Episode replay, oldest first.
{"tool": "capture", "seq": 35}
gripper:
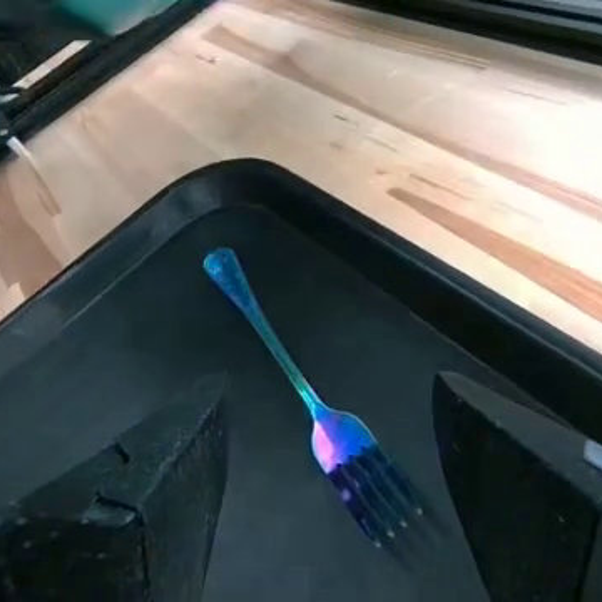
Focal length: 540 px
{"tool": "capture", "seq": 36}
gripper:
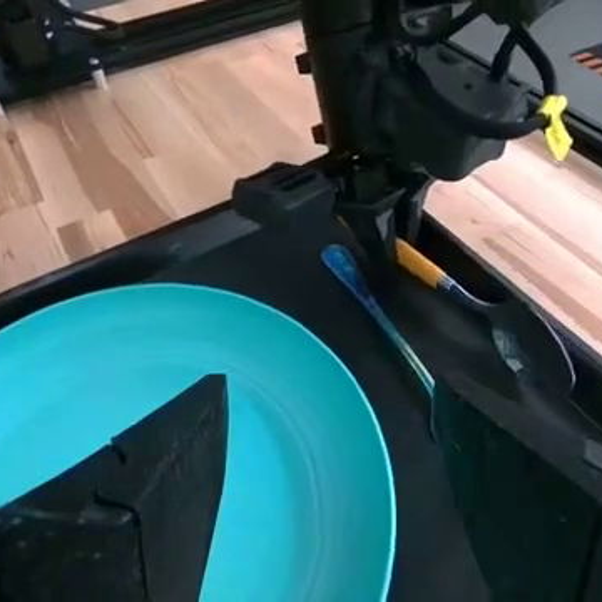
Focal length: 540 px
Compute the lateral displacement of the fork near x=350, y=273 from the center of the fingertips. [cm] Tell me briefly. Best guess: 3.3 centimetres to the right.
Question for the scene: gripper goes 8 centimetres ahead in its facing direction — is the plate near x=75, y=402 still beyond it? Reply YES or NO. YES
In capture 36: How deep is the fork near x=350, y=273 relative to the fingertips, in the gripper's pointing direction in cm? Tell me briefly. Roughly 26.0 centimetres ahead of the tips.
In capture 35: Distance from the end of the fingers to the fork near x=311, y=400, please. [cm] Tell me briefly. The gap is 14.8 centimetres.
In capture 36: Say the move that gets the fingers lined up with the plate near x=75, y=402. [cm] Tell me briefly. Shift it 13.2 centimetres to the left and 10.8 centimetres down.
